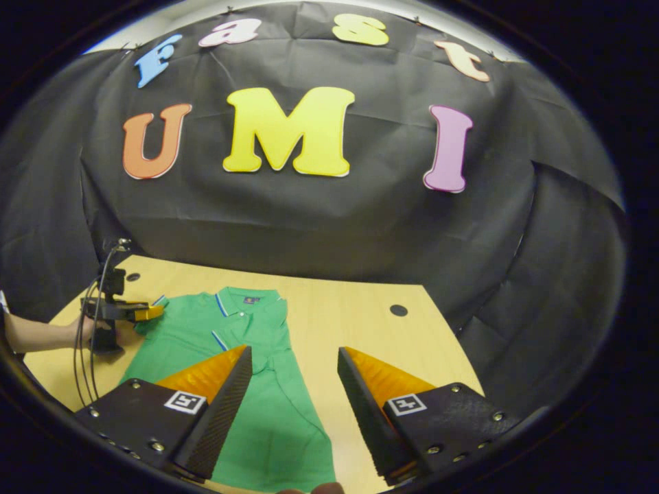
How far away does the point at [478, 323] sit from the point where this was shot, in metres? roughly 0.685 m
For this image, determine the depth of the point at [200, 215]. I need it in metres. roughly 0.568 m
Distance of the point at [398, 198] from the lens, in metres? roughly 0.571 m
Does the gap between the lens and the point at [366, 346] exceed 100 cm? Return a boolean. false
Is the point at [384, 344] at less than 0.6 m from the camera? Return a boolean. true
